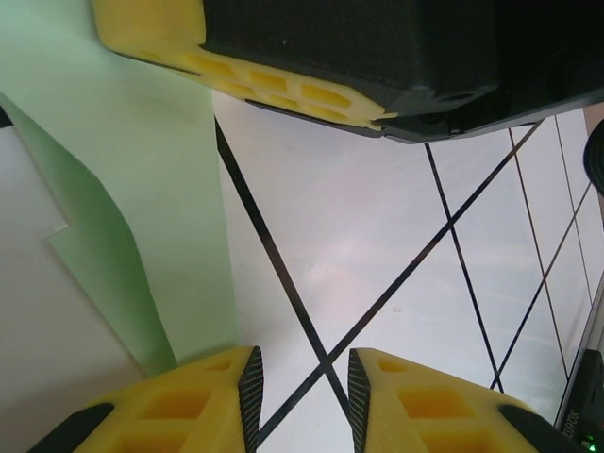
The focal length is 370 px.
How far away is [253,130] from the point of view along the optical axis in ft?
0.361

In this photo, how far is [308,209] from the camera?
4.84 inches

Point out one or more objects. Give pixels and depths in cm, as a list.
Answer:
- white tiled table (377, 237): 14.6 cm

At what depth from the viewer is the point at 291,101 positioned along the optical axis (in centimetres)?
8.4

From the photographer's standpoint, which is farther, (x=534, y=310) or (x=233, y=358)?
(x=534, y=310)

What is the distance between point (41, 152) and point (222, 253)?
47mm

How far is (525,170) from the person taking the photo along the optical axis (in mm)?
254

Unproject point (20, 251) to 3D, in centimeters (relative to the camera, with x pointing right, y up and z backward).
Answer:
(-5.5, -0.5, -7.3)

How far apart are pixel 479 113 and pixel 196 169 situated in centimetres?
6.8

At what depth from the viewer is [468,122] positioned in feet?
0.262

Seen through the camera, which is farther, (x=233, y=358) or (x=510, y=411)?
(x=233, y=358)

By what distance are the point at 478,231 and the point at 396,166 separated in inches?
3.12

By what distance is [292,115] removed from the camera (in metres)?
0.118

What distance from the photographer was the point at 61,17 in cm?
7.8

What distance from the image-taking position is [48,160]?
3.01 inches

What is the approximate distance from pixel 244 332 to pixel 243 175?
0.045 m

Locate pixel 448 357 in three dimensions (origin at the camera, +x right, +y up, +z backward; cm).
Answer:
(7.1, -6.2, -17.9)

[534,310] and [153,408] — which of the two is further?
[534,310]
